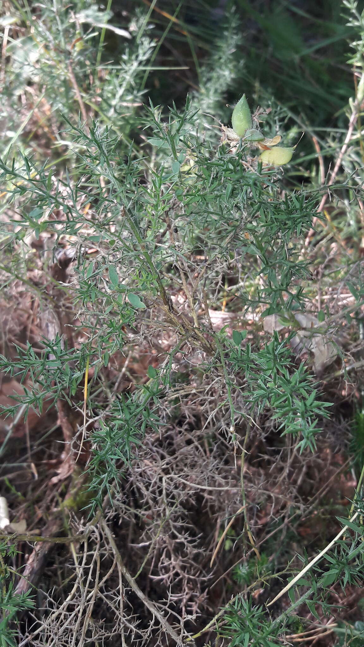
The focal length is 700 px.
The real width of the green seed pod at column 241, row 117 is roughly 0.8 centimeters.
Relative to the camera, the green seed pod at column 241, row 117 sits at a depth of 26.4 centimeters.
